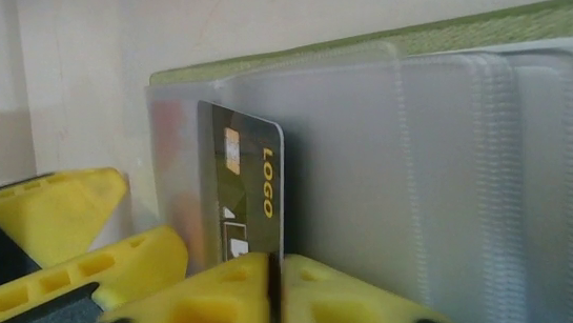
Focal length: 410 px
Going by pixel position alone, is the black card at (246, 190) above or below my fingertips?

Above.

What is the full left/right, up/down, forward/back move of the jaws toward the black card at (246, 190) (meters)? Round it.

Left 0.01 m, up 0.00 m and forward 0.03 m.

